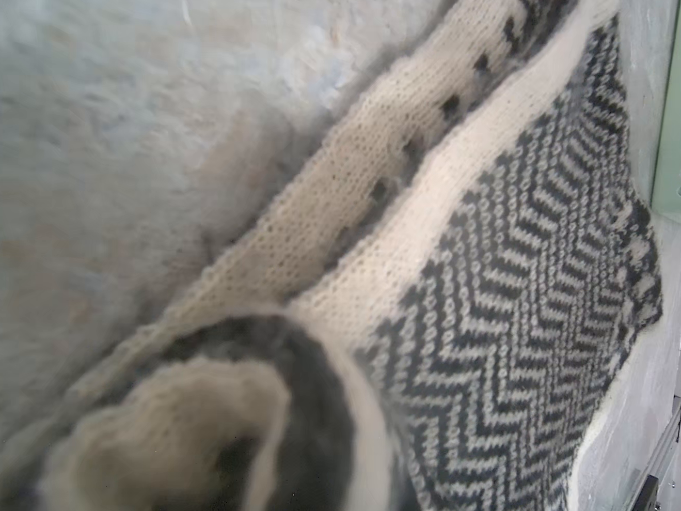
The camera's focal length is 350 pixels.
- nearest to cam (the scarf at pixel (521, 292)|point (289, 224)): Point (289, 224)
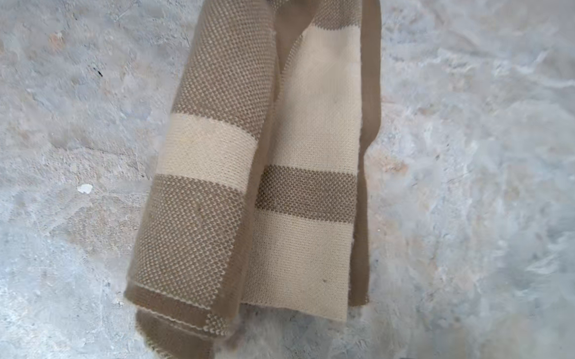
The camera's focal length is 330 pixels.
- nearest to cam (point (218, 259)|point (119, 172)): Point (218, 259)
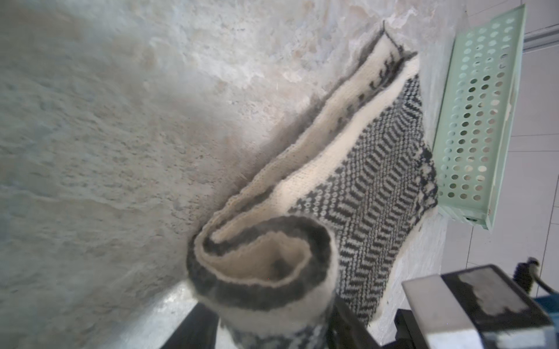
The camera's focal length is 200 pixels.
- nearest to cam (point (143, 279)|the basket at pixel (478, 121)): Point (143, 279)
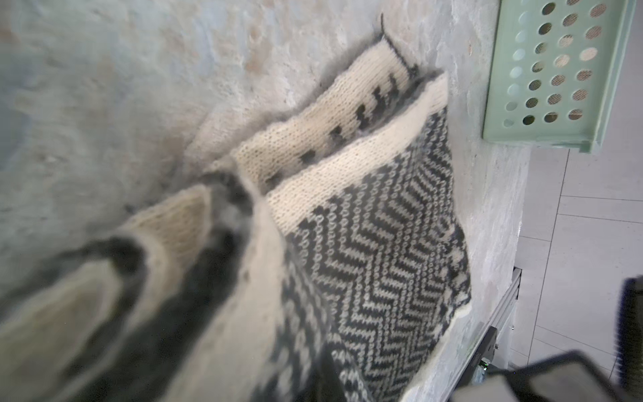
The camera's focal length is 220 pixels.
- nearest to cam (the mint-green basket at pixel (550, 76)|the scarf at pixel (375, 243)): The scarf
